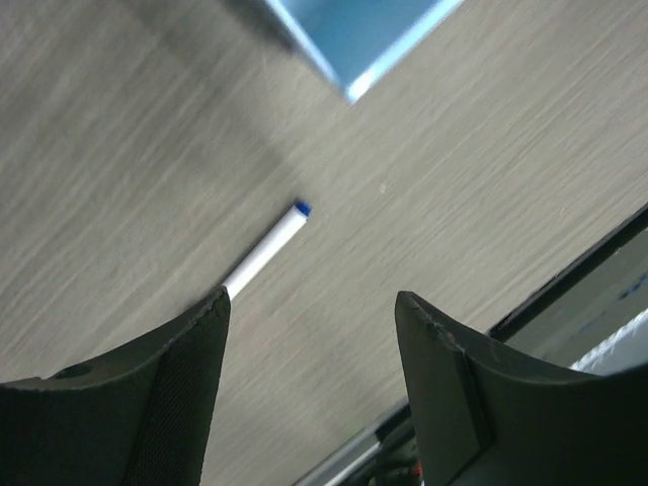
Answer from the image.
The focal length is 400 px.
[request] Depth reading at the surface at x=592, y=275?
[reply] The distance from the camera to the surface at x=592, y=275 is 32.7 cm.
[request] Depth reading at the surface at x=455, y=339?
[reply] The distance from the camera to the surface at x=455, y=339 is 9.4 cm.
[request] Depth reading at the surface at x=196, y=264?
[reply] The distance from the camera to the surface at x=196, y=264 is 21.0 cm.
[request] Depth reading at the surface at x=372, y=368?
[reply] The distance from the camera to the surface at x=372, y=368 is 30.1 cm.
